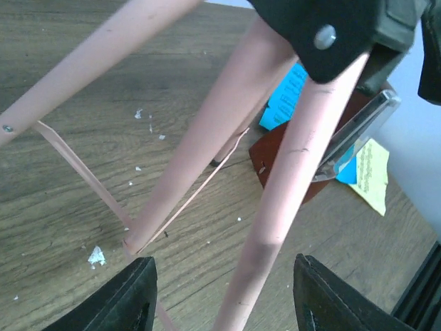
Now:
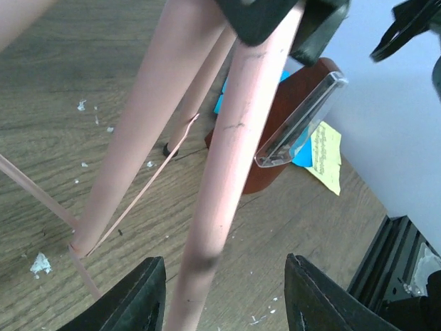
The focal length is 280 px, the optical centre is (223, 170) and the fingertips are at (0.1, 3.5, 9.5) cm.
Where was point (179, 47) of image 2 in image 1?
[250, 76]
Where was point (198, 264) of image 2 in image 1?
[252, 270]
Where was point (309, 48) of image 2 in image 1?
[371, 82]
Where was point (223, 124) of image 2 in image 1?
[288, 148]
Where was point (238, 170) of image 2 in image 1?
[298, 189]
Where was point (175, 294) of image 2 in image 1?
[227, 296]
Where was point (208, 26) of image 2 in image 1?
[278, 60]
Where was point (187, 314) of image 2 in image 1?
[236, 315]
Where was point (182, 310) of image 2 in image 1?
[233, 311]
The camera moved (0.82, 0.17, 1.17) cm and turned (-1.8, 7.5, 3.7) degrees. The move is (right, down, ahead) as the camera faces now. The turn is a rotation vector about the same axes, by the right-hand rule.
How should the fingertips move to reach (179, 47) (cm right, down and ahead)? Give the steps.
Same point in image 1: (250, 76)
Lens distortion: small
With the camera's turn undone = (250, 76) rotated by (1.8, -7.5, -3.7) degrees = (207, 66)
Disparity in x = 207 - 179 = 28 px
Pixels from centre = 207 - 223 = -16 px
Depth = (focal length * move right - pixels from centre * move ahead) / disparity = (280 * 0.82 - (-16) * 1.17) / 28 = (229.6 - (-18.72)) / 28 = 248.32 / 28 = 8.9 cm
Right of the camera = (x - centre x) * depth / focal length = (179 - 223) * 8.9 / 280 = -1.4 cm
Down from the camera = (y - centre y) * depth / focal length = (47 - 170) * 8.9 / 280 = -3.9 cm
Offset = (right, down, depth) - fingertips = (-1.4, -3.9, 8.9) - (0.1, 3.5, 9.5) = (-1.5, -7.4, -0.6) cm
Is that point where the fingertips would close? no
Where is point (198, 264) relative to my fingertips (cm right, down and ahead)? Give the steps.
Same point in image 1: (252, 270)
Lens distortion: small
With the camera's turn undone = (252, 270) rotated by (1.8, -7.5, -3.7) degrees = (221, 259)
Disparity in x = 221 - 198 = 23 px
Pixels from centre = 221 - 223 = -2 px
Depth = (focal length * move right - pixels from centre * move ahead) / disparity = (280 * 0.82 - (-2) * 1.17) / 23 = (229.6 - (-2.34)) / 23 = 231.94 / 23 = 10.1 cm
Right of the camera = (x - centre x) * depth / focal length = (198 - 223) * 10.1 / 280 = -0.9 cm
Down from the camera = (y - centre y) * depth / focal length = (264 - 170) * 10.1 / 280 = 3.4 cm
Offset = (right, down, depth) - fingertips = (-0.9, 3.4, 10.1) - (0.1, 3.5, 9.5) = (-1.0, -0.1, 0.6) cm
Is that point where the fingertips would close? maybe
